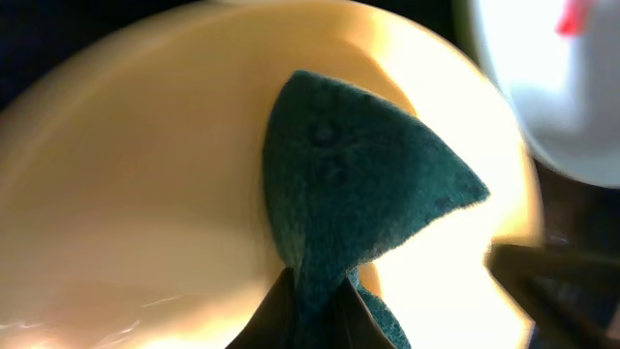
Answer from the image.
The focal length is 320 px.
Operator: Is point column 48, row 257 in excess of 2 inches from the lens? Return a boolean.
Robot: true
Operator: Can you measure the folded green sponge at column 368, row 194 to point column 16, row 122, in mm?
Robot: approximately 90 millimetres
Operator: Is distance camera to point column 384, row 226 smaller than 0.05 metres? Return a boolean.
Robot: false
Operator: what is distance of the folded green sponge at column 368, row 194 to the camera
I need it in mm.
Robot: approximately 87 millimetres
